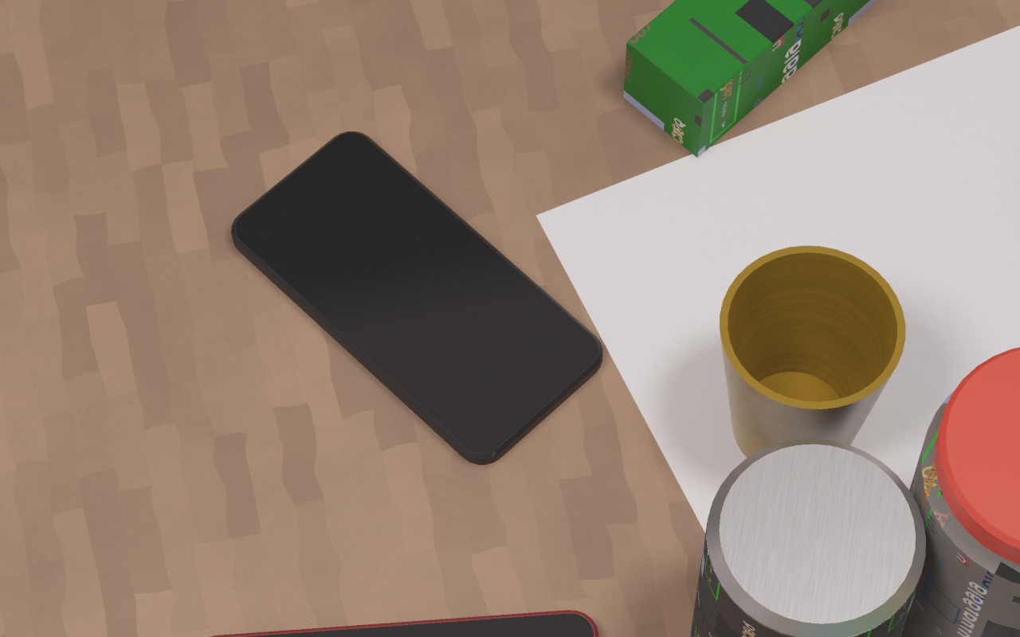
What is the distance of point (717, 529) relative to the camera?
3.006ft

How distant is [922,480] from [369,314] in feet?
0.827

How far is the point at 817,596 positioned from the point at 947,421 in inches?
2.87

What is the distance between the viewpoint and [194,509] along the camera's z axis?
1041mm

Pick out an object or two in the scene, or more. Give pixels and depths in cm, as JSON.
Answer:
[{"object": "cup", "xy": [807, 345], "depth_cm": 104.8}, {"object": "phone", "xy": [417, 297], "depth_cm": 107.5}]

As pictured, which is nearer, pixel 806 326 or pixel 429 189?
pixel 806 326

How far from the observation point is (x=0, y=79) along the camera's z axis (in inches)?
44.67

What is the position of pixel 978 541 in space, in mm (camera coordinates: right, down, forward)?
(155, 74, 902)

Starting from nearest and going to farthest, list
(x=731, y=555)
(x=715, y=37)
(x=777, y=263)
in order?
(x=731, y=555) < (x=777, y=263) < (x=715, y=37)

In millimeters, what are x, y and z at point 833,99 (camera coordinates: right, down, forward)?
(134, -91, 1129)

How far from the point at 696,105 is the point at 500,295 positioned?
109 mm

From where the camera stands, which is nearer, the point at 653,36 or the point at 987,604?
the point at 987,604

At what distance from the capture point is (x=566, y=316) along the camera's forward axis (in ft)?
3.513

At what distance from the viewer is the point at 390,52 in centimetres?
114.1

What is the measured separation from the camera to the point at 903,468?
104.8cm

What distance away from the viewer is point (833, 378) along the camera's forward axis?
41.56 inches

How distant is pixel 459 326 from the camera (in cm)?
106.9

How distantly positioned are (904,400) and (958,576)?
0.149m
